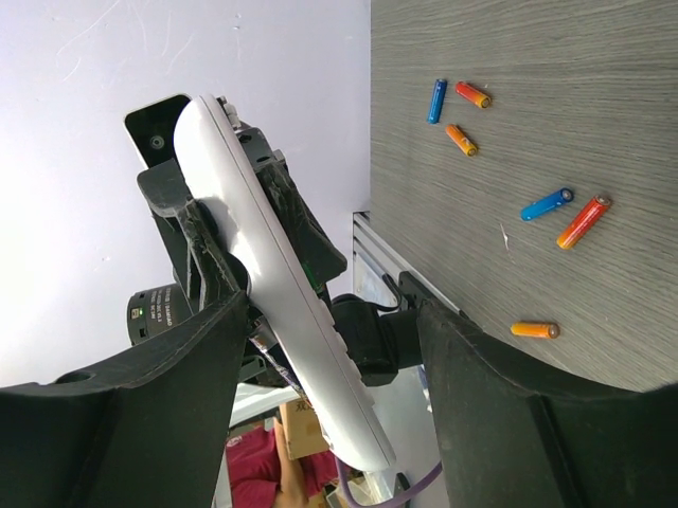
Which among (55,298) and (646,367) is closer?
(646,367)

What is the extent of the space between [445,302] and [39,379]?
2.201ft

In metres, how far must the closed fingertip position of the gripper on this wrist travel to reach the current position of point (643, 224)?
0.188

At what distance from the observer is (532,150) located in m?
0.297

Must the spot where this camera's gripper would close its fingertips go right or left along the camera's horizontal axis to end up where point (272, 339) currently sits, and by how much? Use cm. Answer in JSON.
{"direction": "left", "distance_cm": 2.1}

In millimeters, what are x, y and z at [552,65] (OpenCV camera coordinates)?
(139, -123, 269)

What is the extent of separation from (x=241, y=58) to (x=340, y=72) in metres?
0.144

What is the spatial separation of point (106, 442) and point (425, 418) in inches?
21.28

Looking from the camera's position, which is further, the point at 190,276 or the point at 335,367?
the point at 190,276

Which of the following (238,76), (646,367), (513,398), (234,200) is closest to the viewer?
(513,398)

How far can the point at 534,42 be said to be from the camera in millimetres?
281

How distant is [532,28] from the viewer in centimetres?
28.1

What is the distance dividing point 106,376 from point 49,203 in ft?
2.062

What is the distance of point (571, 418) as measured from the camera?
0.168 feet

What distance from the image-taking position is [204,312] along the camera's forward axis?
12.0 cm

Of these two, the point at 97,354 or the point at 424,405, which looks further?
the point at 97,354

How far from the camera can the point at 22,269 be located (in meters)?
0.601

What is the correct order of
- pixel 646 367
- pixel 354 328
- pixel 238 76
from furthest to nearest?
1. pixel 238 76
2. pixel 354 328
3. pixel 646 367

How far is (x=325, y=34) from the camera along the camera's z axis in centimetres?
58.5

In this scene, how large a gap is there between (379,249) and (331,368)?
0.497 m

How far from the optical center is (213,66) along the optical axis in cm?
56.3

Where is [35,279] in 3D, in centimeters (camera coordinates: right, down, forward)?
(-45.5, 3.9, 61.2)

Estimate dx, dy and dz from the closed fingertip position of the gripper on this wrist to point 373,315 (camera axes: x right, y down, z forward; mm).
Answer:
(36, 45, 272)

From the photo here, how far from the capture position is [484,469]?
0.081 m

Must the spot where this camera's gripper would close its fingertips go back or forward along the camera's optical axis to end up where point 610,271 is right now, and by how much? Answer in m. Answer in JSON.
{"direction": "forward", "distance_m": 0.099}

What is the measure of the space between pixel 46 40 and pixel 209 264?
0.555 metres

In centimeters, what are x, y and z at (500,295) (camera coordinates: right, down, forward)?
(13.8, 3.6, 35.7)
